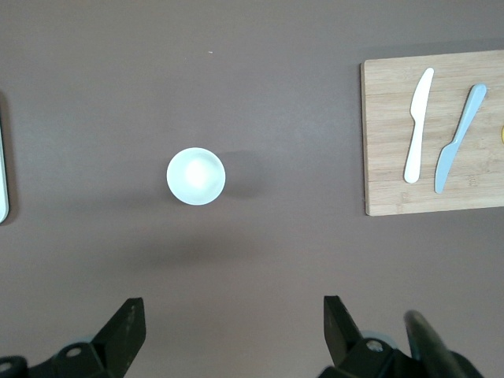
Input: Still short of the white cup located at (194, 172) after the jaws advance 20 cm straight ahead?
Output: yes
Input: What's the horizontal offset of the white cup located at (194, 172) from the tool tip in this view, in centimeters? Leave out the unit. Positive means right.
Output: -7.1
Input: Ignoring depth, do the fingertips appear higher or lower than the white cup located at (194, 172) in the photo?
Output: lower
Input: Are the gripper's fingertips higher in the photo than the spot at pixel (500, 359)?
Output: yes
